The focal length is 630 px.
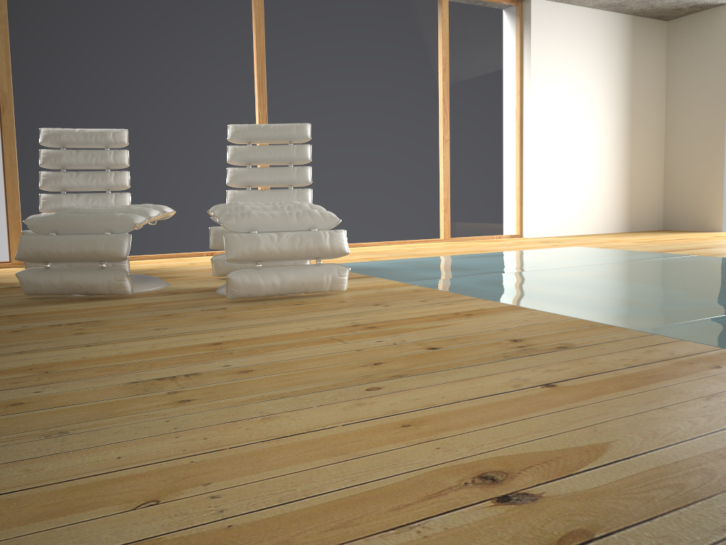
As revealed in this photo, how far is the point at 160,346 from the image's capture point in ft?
6.34

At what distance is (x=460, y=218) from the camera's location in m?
6.36

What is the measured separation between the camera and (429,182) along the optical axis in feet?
20.2

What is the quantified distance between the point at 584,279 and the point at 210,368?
2.23 metres

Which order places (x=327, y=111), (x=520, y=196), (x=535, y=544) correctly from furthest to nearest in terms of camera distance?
(x=520, y=196)
(x=327, y=111)
(x=535, y=544)

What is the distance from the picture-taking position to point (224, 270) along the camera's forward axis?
3565 millimetres

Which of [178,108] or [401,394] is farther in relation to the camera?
[178,108]

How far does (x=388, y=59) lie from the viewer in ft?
19.2

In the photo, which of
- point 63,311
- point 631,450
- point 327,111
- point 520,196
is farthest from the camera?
point 520,196

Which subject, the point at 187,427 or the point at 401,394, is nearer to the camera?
the point at 187,427

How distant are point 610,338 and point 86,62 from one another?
14.0 feet

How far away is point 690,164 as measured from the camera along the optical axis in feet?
23.7

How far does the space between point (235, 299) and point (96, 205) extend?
3.82 ft

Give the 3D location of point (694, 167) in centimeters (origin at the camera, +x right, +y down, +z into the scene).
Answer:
(379, -99, 718)

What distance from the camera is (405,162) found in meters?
6.01

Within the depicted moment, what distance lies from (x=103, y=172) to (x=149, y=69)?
1059mm

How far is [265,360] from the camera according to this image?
1.74 metres

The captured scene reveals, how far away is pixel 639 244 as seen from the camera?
5476mm

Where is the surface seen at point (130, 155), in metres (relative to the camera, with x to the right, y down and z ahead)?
(-1.79, -0.76, 4.85)

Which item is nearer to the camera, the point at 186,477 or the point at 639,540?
the point at 639,540

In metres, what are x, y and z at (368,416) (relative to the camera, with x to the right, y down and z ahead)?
(0.01, 0.33, 1.27)

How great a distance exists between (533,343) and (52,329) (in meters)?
1.65

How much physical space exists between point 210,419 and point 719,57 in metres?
7.41
